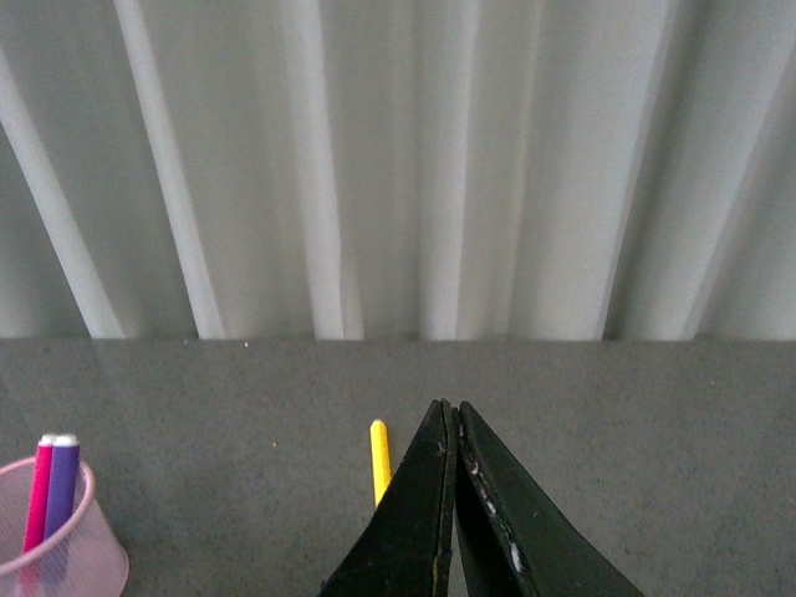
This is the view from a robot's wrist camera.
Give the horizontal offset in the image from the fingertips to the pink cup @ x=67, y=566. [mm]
left: 218 millimeters
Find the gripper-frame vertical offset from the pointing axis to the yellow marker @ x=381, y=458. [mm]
down: 275 millimeters
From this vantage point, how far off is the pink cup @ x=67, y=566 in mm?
311 millimeters
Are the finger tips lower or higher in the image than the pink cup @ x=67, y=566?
higher
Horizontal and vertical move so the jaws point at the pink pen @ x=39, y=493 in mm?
left: 242 millimeters, down: 197 millimeters
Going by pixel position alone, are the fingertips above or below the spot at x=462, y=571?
above
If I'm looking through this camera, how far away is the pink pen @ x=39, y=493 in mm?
319 millimeters
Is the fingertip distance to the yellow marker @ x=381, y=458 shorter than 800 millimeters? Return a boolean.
true
